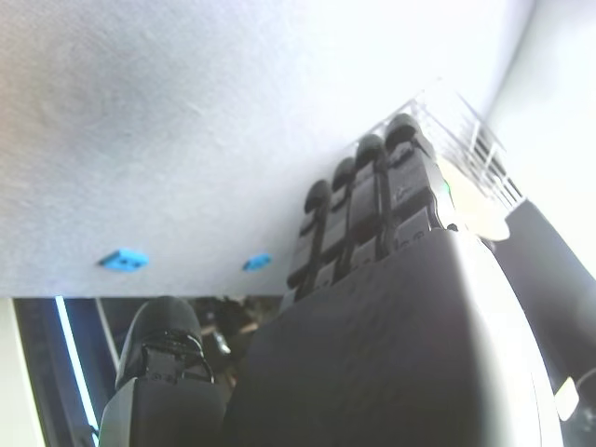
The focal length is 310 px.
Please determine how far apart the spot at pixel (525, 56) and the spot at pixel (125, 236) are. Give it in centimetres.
Roughly 52.0cm in a straight line.
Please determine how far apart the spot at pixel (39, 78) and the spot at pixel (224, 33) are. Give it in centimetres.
Roughly 10.2cm in a straight line.
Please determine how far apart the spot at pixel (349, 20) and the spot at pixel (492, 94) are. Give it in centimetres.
Roughly 34.3cm in a straight line.
